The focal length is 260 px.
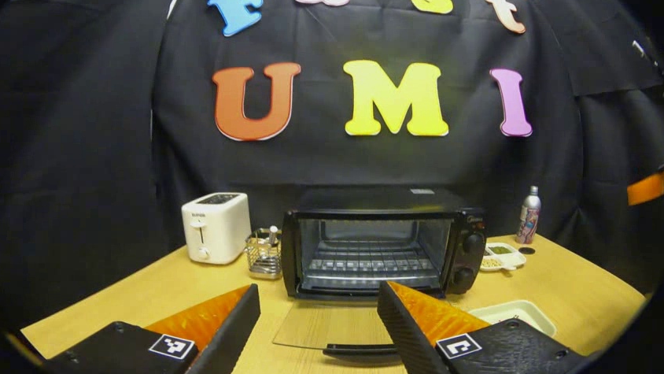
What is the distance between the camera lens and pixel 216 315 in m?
0.098

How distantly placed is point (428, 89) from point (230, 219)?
0.726 meters

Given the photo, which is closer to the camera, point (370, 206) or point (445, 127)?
point (370, 206)

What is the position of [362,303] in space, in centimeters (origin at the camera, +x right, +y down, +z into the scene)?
(5.3, 22.4, 38.3)

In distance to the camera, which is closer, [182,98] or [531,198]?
[531,198]

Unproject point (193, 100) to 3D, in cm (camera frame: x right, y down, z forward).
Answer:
(-47.7, -33.7, 72.5)

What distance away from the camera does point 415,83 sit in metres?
0.722

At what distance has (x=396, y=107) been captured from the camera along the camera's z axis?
73.4 cm

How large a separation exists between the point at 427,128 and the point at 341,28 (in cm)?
50.5

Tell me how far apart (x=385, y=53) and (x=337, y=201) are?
2.115 feet

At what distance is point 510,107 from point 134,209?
4.433ft

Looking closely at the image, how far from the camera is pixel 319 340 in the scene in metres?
0.290

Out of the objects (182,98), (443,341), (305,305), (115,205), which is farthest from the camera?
(182,98)

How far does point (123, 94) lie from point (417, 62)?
101.0cm

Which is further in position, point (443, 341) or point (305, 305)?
point (305, 305)

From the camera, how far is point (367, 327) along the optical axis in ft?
1.038

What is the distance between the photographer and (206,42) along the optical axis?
0.709m

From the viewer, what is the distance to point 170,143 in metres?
0.757

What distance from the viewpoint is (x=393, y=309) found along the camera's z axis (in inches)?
4.58

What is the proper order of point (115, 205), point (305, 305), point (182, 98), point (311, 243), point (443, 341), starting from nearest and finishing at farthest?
point (443, 341)
point (305, 305)
point (311, 243)
point (115, 205)
point (182, 98)

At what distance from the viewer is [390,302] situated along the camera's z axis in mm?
123

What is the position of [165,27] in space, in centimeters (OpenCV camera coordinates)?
(-65.3, -71.1, 63.3)

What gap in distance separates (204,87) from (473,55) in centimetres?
96.3
